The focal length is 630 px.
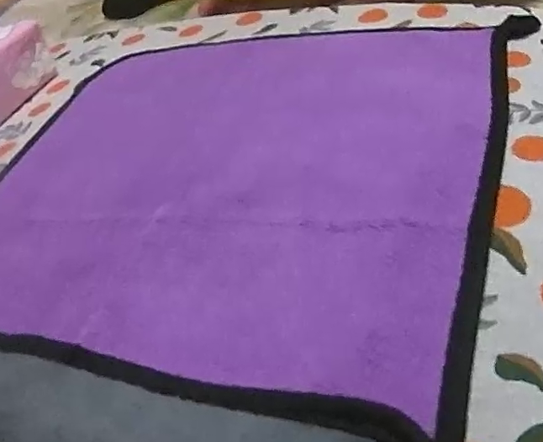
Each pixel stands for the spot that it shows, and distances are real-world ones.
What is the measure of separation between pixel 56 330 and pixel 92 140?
0.157m

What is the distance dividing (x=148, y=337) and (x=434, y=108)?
7.09 inches

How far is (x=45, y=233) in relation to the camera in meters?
0.309

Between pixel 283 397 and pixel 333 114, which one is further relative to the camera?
pixel 333 114

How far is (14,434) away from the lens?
7.76 inches

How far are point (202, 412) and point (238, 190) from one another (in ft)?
0.426

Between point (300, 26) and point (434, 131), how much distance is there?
0.188m

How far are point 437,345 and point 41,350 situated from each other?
0.151m

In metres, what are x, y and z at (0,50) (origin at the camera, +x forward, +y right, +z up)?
(0.439, -0.209, 0.137)

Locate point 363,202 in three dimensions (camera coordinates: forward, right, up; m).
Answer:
(0.262, 0.039, 0.008)

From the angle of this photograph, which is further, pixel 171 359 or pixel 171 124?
pixel 171 124

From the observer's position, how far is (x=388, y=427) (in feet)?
0.493

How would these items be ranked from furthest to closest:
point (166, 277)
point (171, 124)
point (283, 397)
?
point (171, 124) > point (166, 277) > point (283, 397)

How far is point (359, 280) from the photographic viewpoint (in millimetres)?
229

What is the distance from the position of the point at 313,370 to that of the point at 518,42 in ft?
0.855

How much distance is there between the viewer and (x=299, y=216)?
0.872ft

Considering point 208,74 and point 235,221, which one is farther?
point 208,74

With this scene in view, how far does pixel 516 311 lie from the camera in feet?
0.665

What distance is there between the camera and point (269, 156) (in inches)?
12.09

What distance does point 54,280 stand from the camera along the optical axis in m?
0.277

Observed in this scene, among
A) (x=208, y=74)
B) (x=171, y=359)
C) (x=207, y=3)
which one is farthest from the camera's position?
(x=207, y=3)

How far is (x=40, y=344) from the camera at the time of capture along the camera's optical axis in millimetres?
237

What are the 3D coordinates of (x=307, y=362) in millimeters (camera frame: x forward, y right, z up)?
(207, 12, -48)
